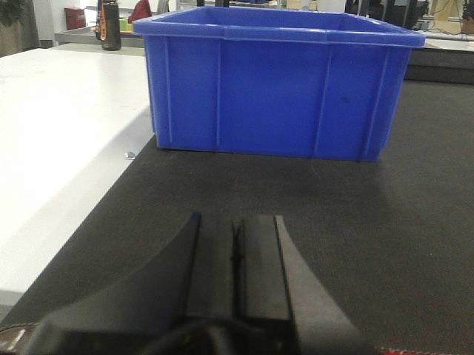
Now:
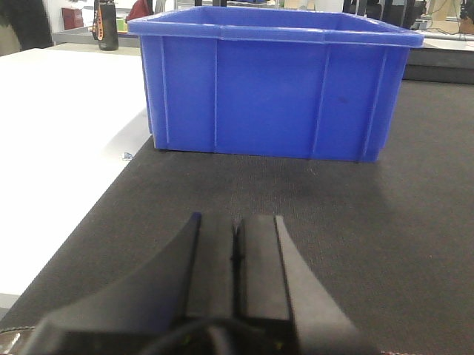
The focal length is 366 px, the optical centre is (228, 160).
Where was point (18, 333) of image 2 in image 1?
[22, 329]
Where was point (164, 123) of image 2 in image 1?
[167, 122]
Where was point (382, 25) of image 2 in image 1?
[384, 25]
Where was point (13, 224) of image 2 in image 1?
[18, 222]
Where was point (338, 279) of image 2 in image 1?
[339, 277]
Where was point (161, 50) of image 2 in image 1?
[164, 50]
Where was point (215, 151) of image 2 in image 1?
[217, 150]
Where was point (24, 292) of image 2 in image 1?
[29, 289]
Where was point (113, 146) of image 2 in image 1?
[116, 145]
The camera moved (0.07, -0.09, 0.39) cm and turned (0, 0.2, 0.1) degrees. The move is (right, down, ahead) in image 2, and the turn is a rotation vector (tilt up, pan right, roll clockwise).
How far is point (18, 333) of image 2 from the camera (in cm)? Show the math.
In image 1: (22, 329)
Lens distortion: small
Corrected for the turn = (22, 329) rotated by (0, -0.2, -0.1) degrees = (21, 330)
Disparity in x = 21 − 18 = 3 px, too small to triangulate
Depth by eye ≈ 23.0 cm
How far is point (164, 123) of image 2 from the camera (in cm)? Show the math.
In image 1: (167, 122)
Lens distortion: small
Corrected for the turn = (167, 122) rotated by (0, -0.2, -0.1) degrees = (166, 122)
Disparity in x = 166 − 164 = 2 px, too small to triangulate
Depth by eye ≈ 50.2 cm
